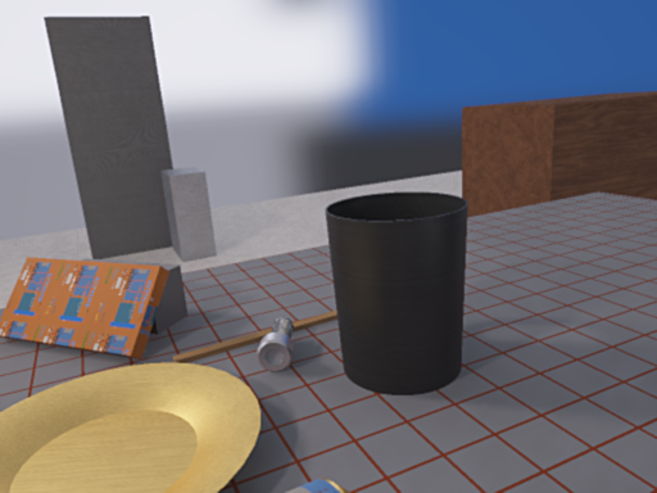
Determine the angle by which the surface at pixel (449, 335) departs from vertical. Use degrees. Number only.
3
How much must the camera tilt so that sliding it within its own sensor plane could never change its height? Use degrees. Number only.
74
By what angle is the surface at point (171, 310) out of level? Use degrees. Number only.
90
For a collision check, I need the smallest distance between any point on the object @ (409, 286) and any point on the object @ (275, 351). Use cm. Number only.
3.4
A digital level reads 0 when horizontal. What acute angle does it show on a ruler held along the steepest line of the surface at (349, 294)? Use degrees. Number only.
88
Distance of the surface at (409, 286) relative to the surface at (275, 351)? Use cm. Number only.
11.6
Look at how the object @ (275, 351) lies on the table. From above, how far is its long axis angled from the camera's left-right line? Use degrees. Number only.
87
